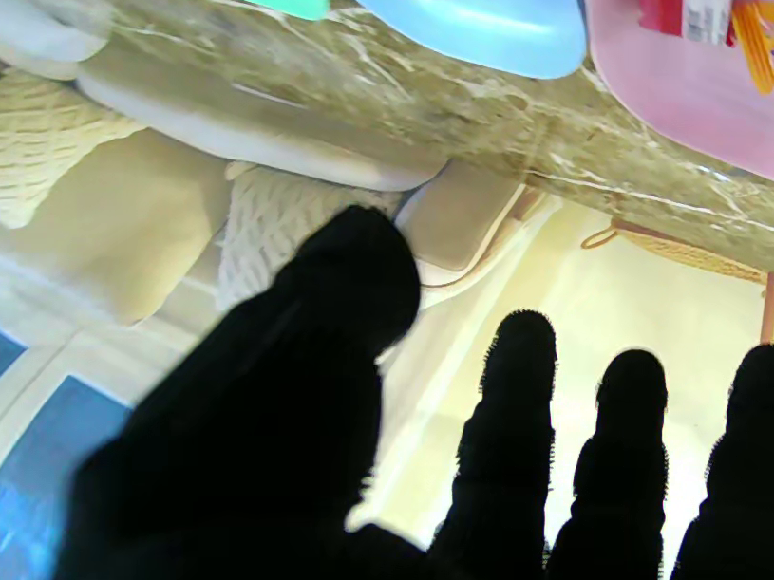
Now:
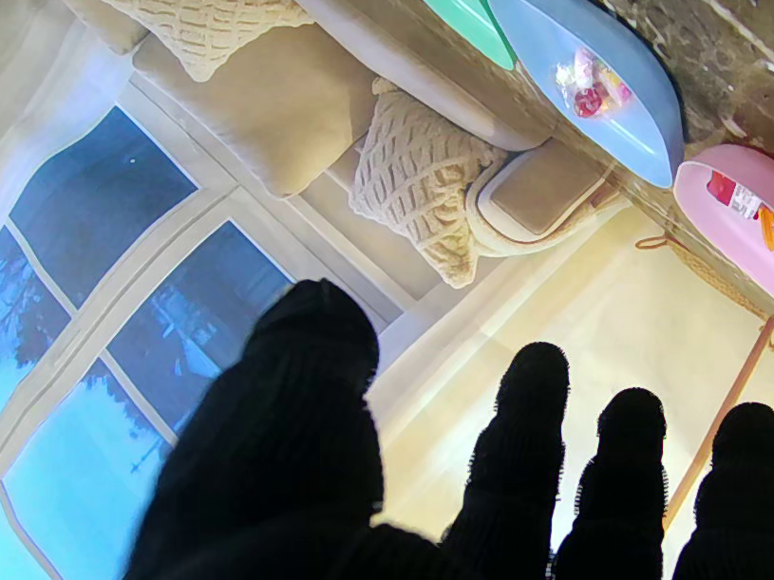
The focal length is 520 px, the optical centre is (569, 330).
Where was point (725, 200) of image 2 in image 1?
[673, 24]
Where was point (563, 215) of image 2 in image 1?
[485, 241]
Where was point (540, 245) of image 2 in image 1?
[466, 281]
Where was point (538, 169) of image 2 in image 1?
[442, 199]
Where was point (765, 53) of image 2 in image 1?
out of view
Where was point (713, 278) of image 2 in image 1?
[686, 255]
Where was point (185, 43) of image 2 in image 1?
out of view
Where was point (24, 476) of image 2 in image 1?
out of view
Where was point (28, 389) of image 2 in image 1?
out of view
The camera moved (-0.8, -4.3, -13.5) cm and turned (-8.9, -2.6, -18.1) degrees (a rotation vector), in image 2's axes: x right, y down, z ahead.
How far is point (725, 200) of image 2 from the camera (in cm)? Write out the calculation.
Match in image 1: (673, 24)
Lens distortion: small
With the camera's turn undone = (673, 24) rotated by (8.9, 2.6, 18.1) degrees = (825, -41)
Shift in y = -41 - 200 = -241 px
Pixels from centre = -41 - 330 = -371 px
Depth = (focal length * move down - pixels from centre * move ahead) / shift = (520 * (-4.3) - (-371) * (-13.5)) / (-241) = (-2236 - 5008.5) / (-241) = -7244.5 / (-241) = 30.1 cm
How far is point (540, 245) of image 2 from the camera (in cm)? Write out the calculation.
Match in image 1: (466, 281)
Lens distortion: small
With the camera's turn undone = (466, 281) rotated by (8.9, 2.6, 18.1) degrees = (521, 173)
Shift in y = 173 - 245 = -72 px
Pixels from centre = 173 - 330 = -157 px
Depth = (focal length * move down - pixels from centre * move ahead) / shift = (520 * (-4.3) - (-157) * (-13.5)) / (-72) = (-2236 - 2119.5) / (-72) = -4355.5 / (-72) = 60.5 cm
